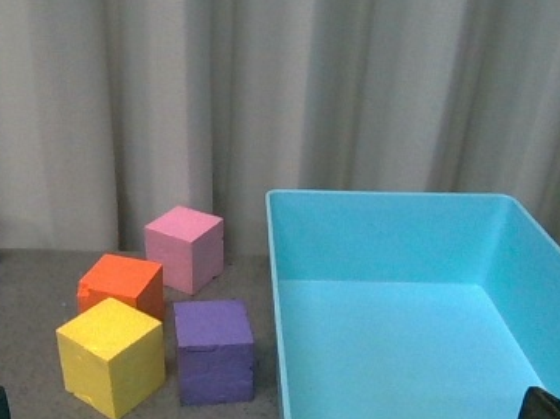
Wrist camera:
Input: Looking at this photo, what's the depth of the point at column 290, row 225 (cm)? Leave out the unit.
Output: 63.6
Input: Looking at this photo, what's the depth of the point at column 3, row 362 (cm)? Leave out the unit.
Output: 50.2
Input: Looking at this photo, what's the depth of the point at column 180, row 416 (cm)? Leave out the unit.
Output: 46.1
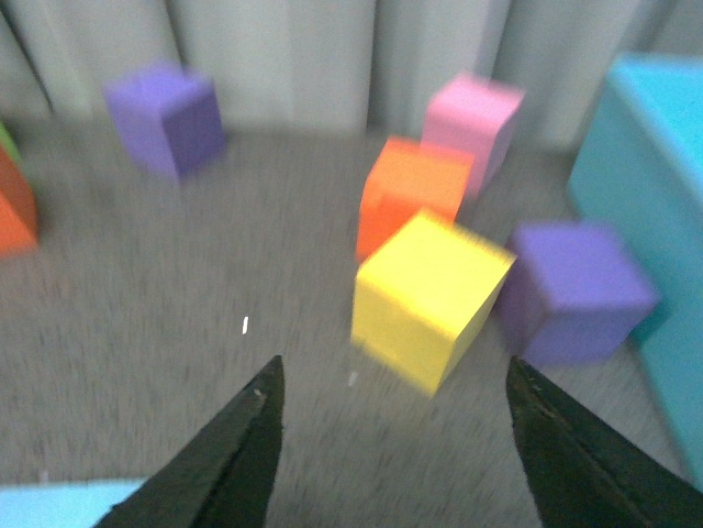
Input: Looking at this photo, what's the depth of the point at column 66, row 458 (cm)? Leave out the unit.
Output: 22.0
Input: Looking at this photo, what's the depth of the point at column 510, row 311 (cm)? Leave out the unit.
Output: 26.2
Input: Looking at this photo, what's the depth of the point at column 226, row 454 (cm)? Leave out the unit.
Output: 7.0
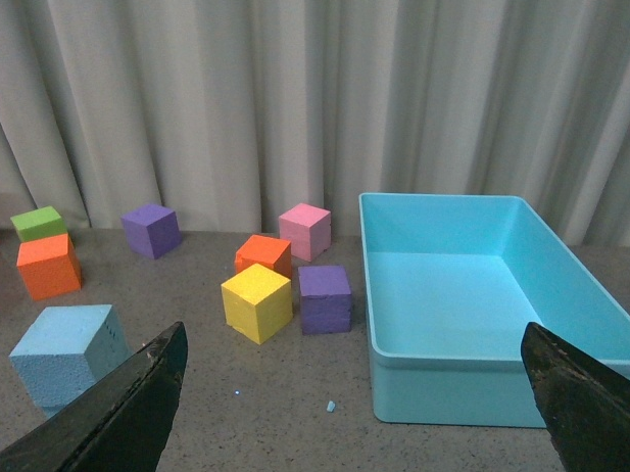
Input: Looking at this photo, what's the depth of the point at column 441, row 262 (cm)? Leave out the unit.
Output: 62.4
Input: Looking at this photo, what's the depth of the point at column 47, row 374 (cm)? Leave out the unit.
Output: 32.0
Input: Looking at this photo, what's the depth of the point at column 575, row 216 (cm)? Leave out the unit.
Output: 68.8
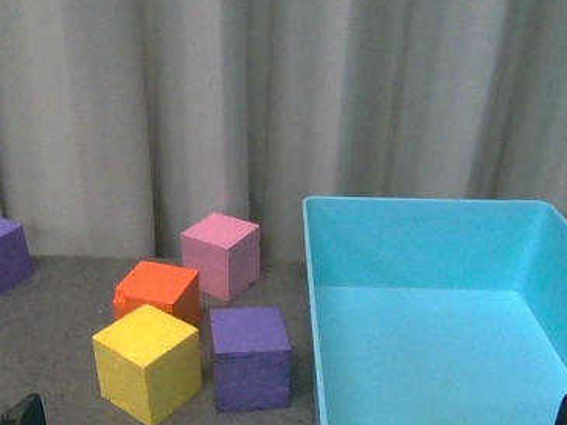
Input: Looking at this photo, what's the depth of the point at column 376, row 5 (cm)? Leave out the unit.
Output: 63.2
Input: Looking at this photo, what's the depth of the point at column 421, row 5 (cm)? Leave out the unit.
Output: 64.8
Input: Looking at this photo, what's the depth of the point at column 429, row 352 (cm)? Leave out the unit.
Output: 55.5
